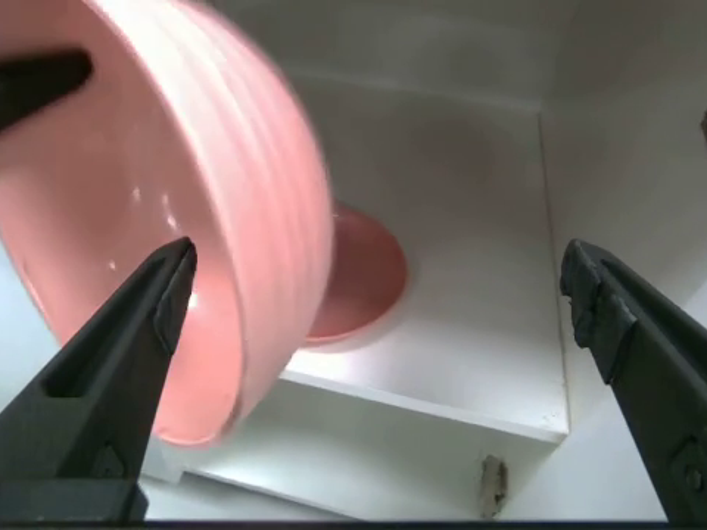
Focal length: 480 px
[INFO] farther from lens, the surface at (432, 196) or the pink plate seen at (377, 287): The surface at (432, 196)
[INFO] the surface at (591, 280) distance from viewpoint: 107 millimeters
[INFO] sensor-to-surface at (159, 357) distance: 100 millimeters
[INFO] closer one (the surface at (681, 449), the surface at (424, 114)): The surface at (681, 449)
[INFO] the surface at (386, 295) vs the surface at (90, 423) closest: The surface at (90, 423)
